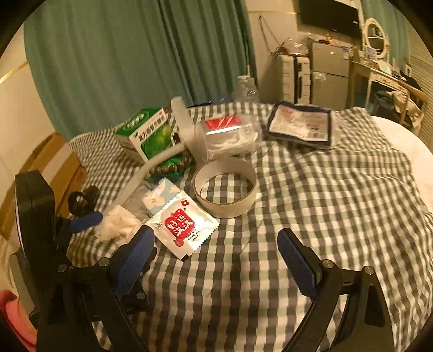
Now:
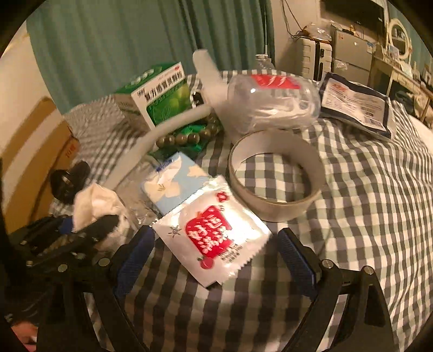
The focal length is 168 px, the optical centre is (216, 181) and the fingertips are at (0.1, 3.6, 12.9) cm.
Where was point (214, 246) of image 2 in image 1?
[182, 231]
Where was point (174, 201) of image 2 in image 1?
[159, 208]
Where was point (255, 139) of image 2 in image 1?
[212, 165]
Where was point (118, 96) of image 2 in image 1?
[119, 137]
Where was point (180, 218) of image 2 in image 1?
[161, 218]
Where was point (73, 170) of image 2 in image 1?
[87, 192]
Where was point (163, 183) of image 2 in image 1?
[154, 198]
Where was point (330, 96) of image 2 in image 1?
[277, 121]
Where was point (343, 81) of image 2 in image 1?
[290, 105]
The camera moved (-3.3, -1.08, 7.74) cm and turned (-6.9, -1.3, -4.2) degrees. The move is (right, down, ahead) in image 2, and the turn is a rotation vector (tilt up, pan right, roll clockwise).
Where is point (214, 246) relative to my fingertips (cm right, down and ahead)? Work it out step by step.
In image 1: (182, 231)
Lens distortion: small
Without the rotation = (182, 231) rotated by (6.9, 1.3, 4.2) degrees = (184, 207)
Parallax in y = 207 - 246 = -39 px
Pixels from centre = 207 - 181 = 26 px
Depth = (focal length * move down - pixels from centre * move ahead) / parallax = (168 * (-1.08) - 26 * 7.74) / (-39) = (-181.44 - 201.24) / (-39) = -382.68 / (-39) = 9.8 cm
Right of the camera ≈ -0.1 cm
Down from the camera ≈ 4.0 cm
Offset = (right, down, depth) - fingertips = (-0.1, 4.0, 9.8) - (0.1, 3.6, 12.9) = (-0.2, 0.4, -3.1) cm
Between the fingers? maybe
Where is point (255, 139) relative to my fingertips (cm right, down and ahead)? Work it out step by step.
In image 1: (212, 165)
Lens distortion: small
Without the rotation = (212, 165) rotated by (6.9, 1.3, 4.2) degrees = (218, 144)
Parallax in x = 218 - 255 = -37 px
Pixels from centre = 218 - 216 = 2 px
Depth = (focal length * move right - pixels from centre * move ahead) / parallax = (168 * (-3.3) - 2 * 7.74) / (-37) = (-554.4 - 15.48) / (-37) = -569.88 / (-37) = 15.4 cm
Right of the camera ≈ 3.7 cm
Down from the camera ≈ -4.0 cm
Offset = (right, down, depth) - fingertips = (3.7, -4.0, 15.4) - (0.1, 3.6, 12.9) = (3.6, -7.6, 2.5) cm
Between the fingers? no
